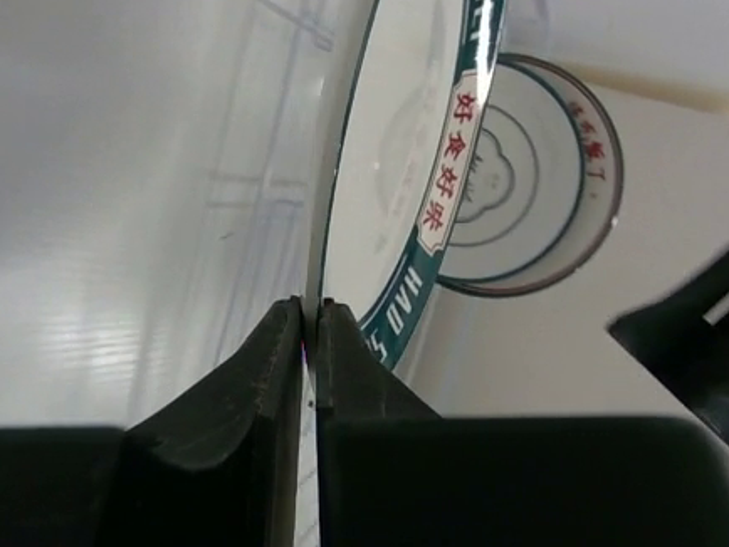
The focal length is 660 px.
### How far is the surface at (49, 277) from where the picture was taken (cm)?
Somewhere near 24.7 cm.

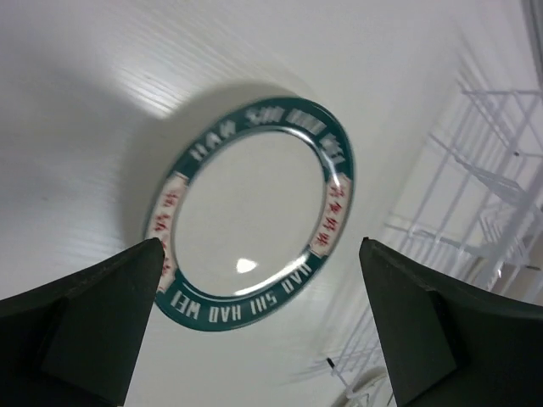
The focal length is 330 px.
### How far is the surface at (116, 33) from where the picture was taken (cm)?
Somewhere near 15.0 cm.

